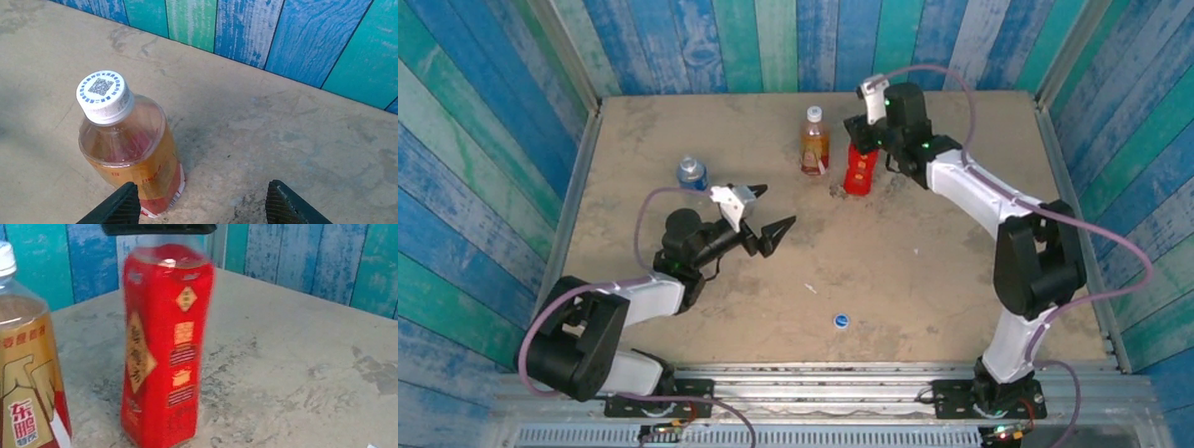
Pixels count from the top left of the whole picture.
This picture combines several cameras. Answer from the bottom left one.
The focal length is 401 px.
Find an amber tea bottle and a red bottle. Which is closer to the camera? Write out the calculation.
Amber tea bottle: at (7, 383), depth ≈ 26.6 cm
Red bottle: at (168, 347), depth ≈ 30.7 cm
Depths: 26.6 < 30.7
Closer: amber tea bottle
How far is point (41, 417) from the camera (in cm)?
29.5
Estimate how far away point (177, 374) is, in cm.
32.4
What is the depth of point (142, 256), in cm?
28.2
